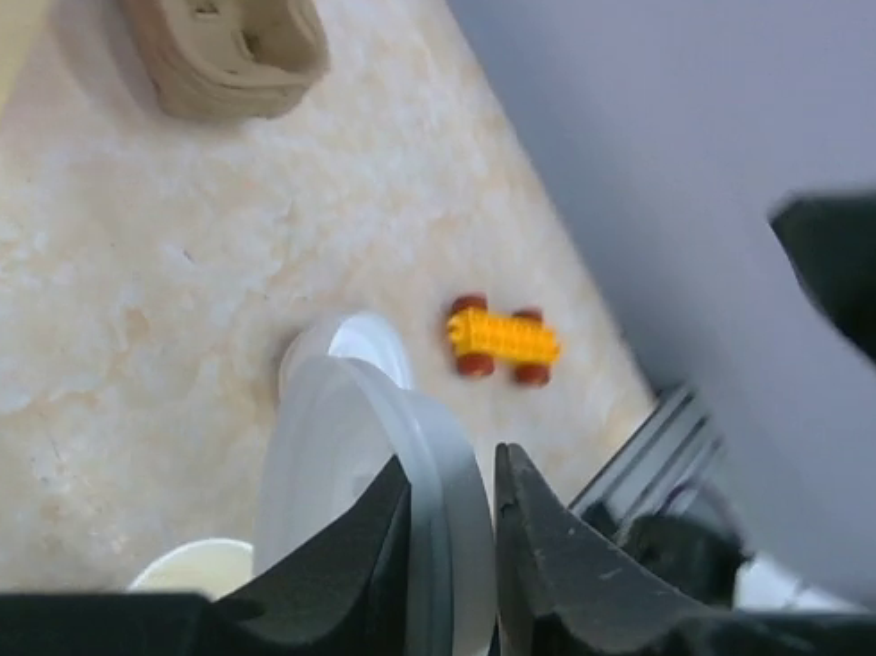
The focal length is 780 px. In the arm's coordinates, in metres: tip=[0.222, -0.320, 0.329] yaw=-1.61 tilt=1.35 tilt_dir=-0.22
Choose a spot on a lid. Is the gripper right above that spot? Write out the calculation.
Lid: pixel (358, 422)
Spot straight below the gripper: (58, 607)
Offset right in the image ~ -0.014 m, ignoring height (the point only appears right of the landing spot because of the viewpoint)
Offset up in the image ~ 0.009 m
Image right, in the arm's axes = (cos(yaw), sin(yaw)) = (cos(-1.61), sin(-1.61)) = (-0.039, -0.999)
Image up, in the arm's axes = (-sin(yaw), cos(yaw)) = (0.999, -0.039)
Move = offset right * image right + offset up * image up = -0.014 * (-0.039, -0.999) + 0.009 * (0.999, -0.039) = (0.010, 0.014) m
Target = tip + move = (0.222, -0.320) + (0.010, 0.014) = (0.232, -0.306) m
Length of the move = sqrt(0.010**2 + 0.014**2) = 0.017 m
Lined up (within 0.02 m)? 0.017 < 0.02, so yes
